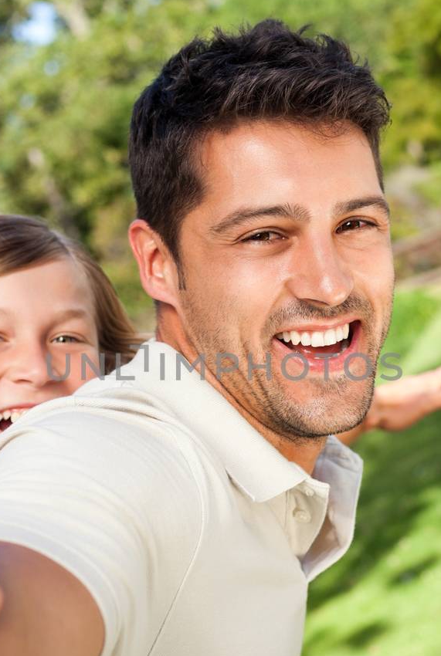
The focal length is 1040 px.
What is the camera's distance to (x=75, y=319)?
2.82 meters

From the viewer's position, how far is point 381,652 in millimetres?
6396

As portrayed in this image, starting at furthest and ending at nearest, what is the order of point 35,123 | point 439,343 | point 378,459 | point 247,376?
point 35,123 → point 439,343 → point 378,459 → point 247,376

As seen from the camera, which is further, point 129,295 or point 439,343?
point 129,295

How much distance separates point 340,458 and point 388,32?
1341 inches

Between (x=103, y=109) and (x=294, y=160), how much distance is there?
2877cm

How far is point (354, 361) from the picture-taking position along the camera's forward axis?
6.70ft

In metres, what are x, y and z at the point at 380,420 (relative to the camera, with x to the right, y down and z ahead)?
(0.56, 0.32, 3.62)

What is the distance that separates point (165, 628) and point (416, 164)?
47100 mm

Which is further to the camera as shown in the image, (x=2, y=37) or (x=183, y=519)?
(x=2, y=37)

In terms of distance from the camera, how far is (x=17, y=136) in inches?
1329

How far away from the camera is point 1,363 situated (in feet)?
8.84

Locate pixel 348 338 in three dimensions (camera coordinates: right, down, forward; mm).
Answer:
(256, 21, 2076)

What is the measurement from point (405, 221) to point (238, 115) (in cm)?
2366

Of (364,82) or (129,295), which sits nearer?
(364,82)

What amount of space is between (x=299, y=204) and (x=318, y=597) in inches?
252

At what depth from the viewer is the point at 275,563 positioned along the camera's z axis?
5.53 feet

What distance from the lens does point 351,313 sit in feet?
6.64

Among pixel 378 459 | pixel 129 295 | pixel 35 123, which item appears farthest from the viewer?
pixel 35 123

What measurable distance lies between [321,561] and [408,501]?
7.14m

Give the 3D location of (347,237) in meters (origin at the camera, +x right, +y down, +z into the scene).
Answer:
(0.25, -0.18, 2.04)

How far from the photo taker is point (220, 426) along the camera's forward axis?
1.71 metres

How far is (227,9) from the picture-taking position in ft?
102
